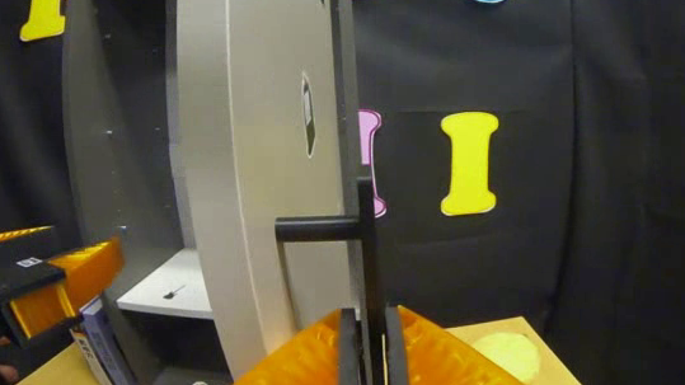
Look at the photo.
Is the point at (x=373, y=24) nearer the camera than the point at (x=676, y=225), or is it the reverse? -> point at (x=676, y=225)
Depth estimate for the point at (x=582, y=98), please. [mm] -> 819
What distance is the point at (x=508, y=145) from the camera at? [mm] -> 872
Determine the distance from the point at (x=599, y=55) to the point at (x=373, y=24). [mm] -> 531
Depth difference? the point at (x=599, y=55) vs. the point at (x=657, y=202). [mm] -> 101
